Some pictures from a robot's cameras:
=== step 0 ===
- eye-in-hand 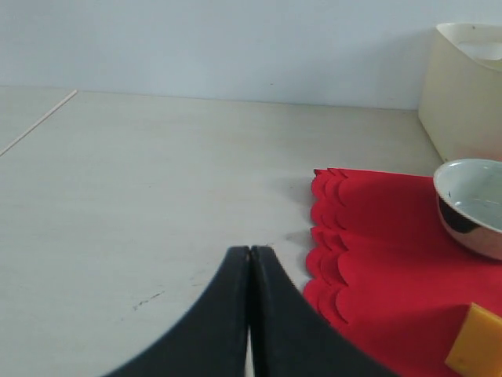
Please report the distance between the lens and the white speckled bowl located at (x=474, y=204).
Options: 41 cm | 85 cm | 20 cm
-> 41 cm
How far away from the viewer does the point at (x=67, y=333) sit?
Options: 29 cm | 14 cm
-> 29 cm
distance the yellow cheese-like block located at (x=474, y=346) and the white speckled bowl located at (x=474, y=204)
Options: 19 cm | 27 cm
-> 19 cm
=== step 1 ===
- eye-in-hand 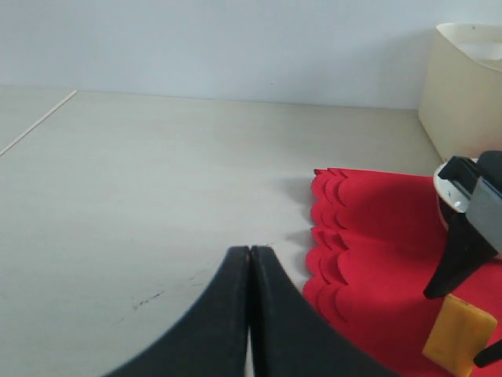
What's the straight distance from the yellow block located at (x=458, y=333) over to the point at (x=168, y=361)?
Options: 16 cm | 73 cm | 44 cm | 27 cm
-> 27 cm
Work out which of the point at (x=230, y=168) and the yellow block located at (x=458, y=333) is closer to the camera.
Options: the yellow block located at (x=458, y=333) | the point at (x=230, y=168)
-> the yellow block located at (x=458, y=333)
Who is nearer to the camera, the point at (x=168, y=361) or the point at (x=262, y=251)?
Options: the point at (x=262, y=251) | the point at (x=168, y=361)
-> the point at (x=168, y=361)
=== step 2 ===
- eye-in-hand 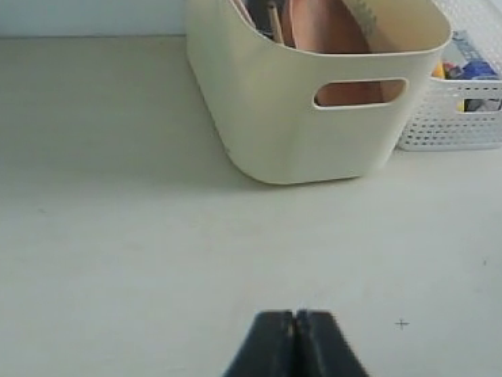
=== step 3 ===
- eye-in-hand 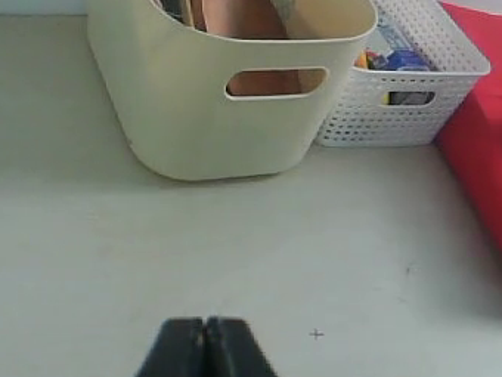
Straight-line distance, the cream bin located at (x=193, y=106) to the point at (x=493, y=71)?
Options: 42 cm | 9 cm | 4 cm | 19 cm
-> 42 cm
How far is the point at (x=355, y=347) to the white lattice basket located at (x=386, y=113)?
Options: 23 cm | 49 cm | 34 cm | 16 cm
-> 23 cm
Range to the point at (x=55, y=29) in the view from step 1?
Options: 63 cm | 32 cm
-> 63 cm
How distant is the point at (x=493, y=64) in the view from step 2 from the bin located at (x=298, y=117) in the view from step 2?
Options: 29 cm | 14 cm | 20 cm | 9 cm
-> 29 cm
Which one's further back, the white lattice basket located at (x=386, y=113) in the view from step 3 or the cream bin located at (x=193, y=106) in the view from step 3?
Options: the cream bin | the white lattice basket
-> the white lattice basket
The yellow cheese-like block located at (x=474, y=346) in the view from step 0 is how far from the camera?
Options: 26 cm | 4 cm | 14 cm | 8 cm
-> 26 cm
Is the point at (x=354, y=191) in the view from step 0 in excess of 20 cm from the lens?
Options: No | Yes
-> Yes
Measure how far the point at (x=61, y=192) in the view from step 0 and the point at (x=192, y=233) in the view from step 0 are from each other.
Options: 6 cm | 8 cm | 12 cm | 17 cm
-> 17 cm
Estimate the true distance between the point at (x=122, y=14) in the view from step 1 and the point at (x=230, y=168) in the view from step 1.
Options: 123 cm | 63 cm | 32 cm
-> 32 cm
